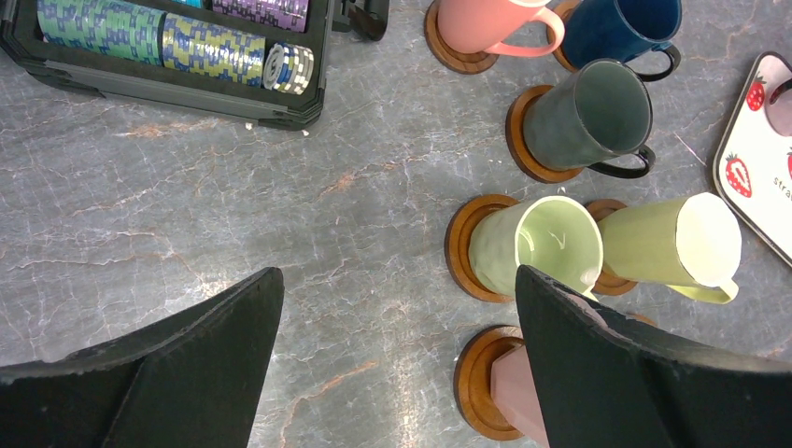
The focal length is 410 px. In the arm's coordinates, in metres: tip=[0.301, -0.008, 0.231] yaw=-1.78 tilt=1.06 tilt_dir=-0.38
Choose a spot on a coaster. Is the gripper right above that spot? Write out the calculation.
Coaster: pixel (490, 203)
Where the gripper would land: (325, 282)
Error right in the image: about 0.162 m
Error up in the image: about 0.078 m
Image right, in the arm's axes = (cos(yaw), sin(yaw)) = (cos(-1.78), sin(-1.78)) = (-0.208, -0.978)
Image up, in the arm's axes = (-sin(yaw), cos(yaw)) = (0.978, -0.208)
Move = error right * image right + error up * image up = 0.162 * (-0.208, -0.978) + 0.078 * (0.978, -0.208) = (0.043, -0.175) m
New position = tip + move = (0.301, -0.008) + (0.043, -0.175) = (0.344, -0.183) m
Length of the move = sqrt(0.043^2 + (-0.175)^2) = 0.180 m
Lined up (within 0.02 m)? 0.180 >= 0.02, so no
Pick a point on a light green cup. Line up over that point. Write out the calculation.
Light green cup: pixel (540, 233)
Where the gripper would land: (325, 282)
Error right in the image: about 0.198 m
Error up in the image: about 0.045 m
Image right, in the arm's axes = (cos(yaw), sin(yaw)) = (cos(-1.78), sin(-1.78)) = (-0.208, -0.978)
Image up, in the arm's axes = (-sin(yaw), cos(yaw)) = (0.978, -0.208)
Move = error right * image right + error up * image up = 0.198 * (-0.208, -0.978) + 0.045 * (0.978, -0.208) = (0.003, -0.203) m
New position = tip + move = (0.301, -0.008) + (0.003, -0.203) = (0.304, -0.211) m
Length of the move = sqrt(0.003^2 + (-0.203)^2) = 0.203 m
Lined up already (within 0.02 m)? 0.203 >= 0.02, so no
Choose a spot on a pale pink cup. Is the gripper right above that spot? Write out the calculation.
Pale pink cup: pixel (476, 22)
Where the gripper would land: (325, 282)
Error right in the image: about 0.122 m
Error up in the image: about 0.232 m
Image right, in the arm's axes = (cos(yaw), sin(yaw)) = (cos(-1.78), sin(-1.78)) = (-0.208, -0.978)
Image up, in the arm's axes = (-sin(yaw), cos(yaw)) = (0.978, -0.208)
Move = error right * image right + error up * image up = 0.122 * (-0.208, -0.978) + 0.232 * (0.978, -0.208) = (0.202, -0.168) m
New position = tip + move = (0.301, -0.008) + (0.202, -0.168) = (0.503, -0.176) m
Length of the move = sqrt(0.202^2 + (-0.168)^2) = 0.263 m
Lined up (within 0.02 m)? 0.263 >= 0.02, so no
